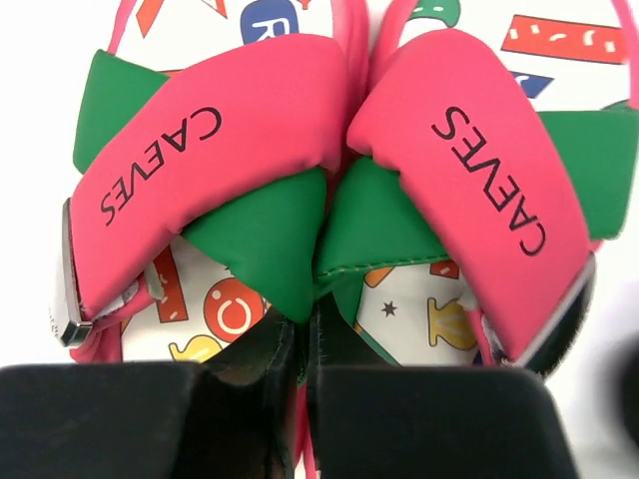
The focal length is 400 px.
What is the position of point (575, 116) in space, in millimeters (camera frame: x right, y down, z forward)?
(83, -41, 128)

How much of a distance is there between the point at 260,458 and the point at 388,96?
0.10 metres

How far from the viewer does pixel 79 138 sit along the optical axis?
143 mm

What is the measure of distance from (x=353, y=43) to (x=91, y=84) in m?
0.10

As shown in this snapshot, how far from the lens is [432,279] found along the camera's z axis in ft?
0.52

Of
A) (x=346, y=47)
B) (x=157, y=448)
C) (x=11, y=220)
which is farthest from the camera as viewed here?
(x=11, y=220)

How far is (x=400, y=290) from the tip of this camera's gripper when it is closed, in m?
0.04

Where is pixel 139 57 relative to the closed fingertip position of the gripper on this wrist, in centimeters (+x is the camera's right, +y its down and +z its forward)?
(-7.0, -9.6, 1.2)

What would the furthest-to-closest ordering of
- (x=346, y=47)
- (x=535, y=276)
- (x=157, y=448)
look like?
(x=346, y=47) → (x=535, y=276) → (x=157, y=448)

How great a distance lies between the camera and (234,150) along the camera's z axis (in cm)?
10.5

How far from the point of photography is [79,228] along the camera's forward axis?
12.0cm

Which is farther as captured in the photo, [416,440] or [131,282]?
[131,282]

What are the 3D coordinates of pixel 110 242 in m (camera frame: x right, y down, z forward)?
(-0.061, 0.000, 0.113)

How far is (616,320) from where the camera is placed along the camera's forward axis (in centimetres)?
18.2

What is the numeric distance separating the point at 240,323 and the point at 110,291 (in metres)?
0.05

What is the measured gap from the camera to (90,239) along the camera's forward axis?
4.62 inches

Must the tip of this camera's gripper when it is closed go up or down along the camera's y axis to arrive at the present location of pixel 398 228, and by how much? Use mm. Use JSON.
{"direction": "up", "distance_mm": 23}

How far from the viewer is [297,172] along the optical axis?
0.356 ft

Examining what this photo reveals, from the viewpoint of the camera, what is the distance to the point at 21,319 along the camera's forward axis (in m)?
0.22

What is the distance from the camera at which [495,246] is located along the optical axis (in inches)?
4.12

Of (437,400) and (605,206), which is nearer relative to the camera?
(437,400)

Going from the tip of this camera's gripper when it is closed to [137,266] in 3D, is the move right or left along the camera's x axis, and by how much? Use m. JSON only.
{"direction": "left", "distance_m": 0.047}

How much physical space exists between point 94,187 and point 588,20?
19.5 cm

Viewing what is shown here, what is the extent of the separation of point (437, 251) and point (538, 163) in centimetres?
3.7

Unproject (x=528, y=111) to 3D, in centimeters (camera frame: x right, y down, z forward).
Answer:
(5.8, -3.7, 11.0)

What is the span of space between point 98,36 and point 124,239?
13.6 cm

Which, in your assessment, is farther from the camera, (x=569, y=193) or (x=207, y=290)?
(x=207, y=290)
